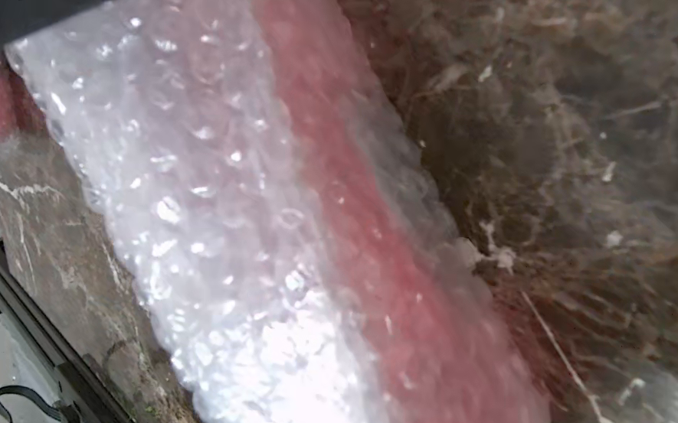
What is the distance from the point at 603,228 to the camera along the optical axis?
0.106 metres

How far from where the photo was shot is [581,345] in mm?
115

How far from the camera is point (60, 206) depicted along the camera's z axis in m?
0.388

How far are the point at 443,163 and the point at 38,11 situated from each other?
0.089 meters

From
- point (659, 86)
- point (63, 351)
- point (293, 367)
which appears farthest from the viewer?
point (63, 351)

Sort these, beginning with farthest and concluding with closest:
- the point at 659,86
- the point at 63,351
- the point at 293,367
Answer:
the point at 63,351 > the point at 293,367 > the point at 659,86

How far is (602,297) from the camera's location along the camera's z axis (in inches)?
4.29

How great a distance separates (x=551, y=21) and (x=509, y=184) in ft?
0.117

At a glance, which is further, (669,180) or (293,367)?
(293,367)

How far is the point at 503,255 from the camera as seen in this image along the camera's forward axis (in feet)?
0.416

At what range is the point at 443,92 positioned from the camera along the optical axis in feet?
0.430

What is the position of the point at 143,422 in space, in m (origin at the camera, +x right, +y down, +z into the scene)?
(-0.126, 0.131, 0.362)

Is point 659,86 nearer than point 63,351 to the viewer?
Yes

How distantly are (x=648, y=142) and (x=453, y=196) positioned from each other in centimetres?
5.1

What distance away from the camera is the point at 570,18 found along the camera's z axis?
0.339 ft

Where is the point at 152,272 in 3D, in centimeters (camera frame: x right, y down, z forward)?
(-4.6, 1.5, 14.0)

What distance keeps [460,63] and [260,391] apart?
8.8cm

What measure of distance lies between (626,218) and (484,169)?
0.036 m

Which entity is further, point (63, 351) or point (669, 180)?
point (63, 351)

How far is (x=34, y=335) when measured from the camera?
1.728ft

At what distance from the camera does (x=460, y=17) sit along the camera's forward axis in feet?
0.404

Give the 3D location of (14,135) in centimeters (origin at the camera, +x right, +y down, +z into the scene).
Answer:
(-22.5, -5.0, 40.7)
